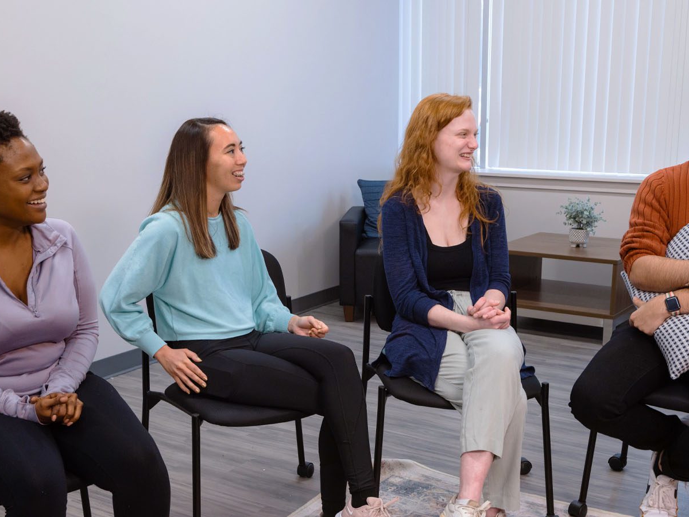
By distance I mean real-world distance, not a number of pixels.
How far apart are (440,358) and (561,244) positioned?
2.75 m

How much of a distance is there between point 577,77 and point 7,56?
3.59 metres

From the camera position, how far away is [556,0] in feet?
17.0

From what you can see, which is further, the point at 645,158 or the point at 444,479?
the point at 645,158

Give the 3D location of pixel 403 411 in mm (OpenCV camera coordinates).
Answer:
(256, 656, 3327)

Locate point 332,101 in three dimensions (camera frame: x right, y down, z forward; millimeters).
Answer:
(-77, -1036, 5108)

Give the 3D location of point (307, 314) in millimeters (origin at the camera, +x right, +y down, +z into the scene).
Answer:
(-246, 374, 5175)

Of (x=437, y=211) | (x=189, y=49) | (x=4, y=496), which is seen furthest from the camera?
(x=189, y=49)

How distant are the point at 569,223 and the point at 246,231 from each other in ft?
9.45

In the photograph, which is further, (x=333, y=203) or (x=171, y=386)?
(x=333, y=203)

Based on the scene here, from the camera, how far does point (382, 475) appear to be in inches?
105

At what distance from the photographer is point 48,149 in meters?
3.38

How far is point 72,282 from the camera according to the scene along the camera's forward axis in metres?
1.94

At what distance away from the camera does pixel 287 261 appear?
492cm

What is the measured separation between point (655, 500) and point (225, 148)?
1.58m

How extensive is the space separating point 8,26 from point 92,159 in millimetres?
662

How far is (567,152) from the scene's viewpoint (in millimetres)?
5311

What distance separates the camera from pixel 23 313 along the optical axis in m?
1.81

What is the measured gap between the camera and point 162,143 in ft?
12.9

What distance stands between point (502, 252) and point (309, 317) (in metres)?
0.65

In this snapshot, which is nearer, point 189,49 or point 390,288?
point 390,288

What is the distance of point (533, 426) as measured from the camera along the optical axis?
3.12 m

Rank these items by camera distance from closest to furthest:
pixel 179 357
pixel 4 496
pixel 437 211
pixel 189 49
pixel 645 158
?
pixel 4 496, pixel 179 357, pixel 437 211, pixel 189 49, pixel 645 158
